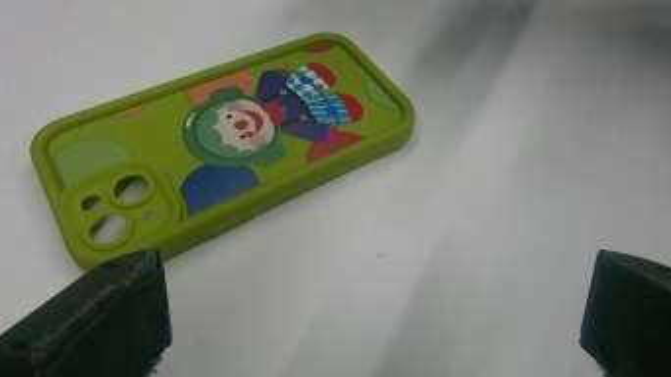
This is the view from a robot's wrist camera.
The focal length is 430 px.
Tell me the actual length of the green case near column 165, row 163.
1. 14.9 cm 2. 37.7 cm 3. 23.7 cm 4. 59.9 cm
1
